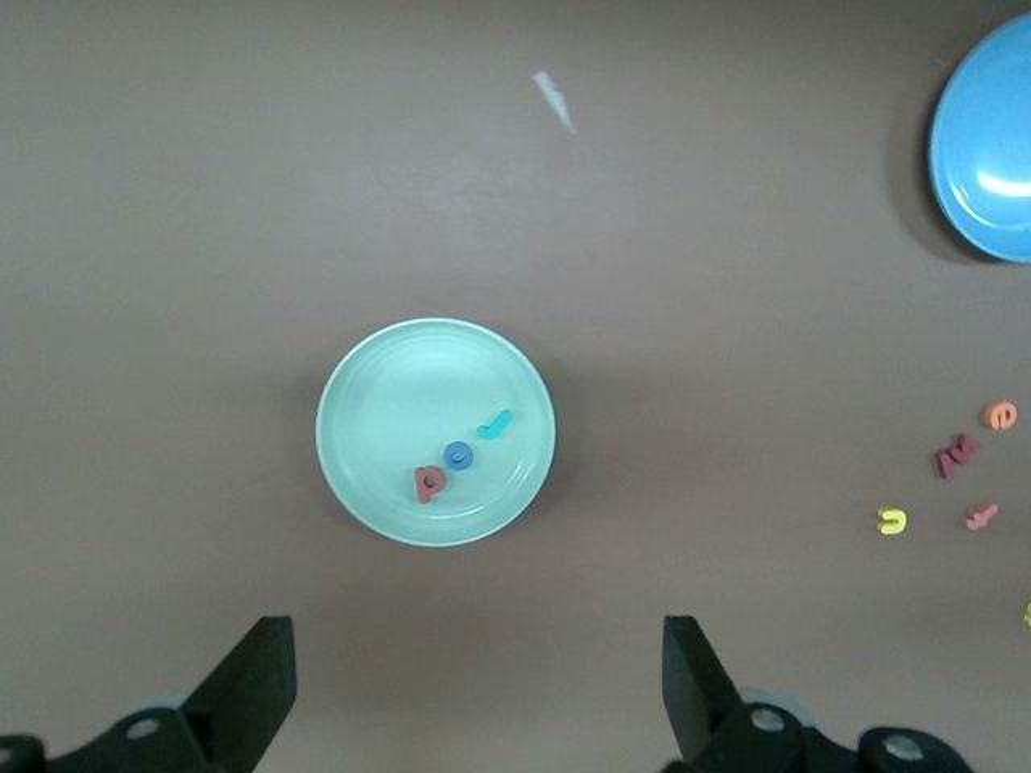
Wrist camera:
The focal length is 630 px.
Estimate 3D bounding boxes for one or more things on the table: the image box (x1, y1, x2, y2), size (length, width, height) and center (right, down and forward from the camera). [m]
- mint green plate: [316, 319, 556, 546]; [0.192, 0.191, 0.024]; [-0.067, 0.040, 0.535] m

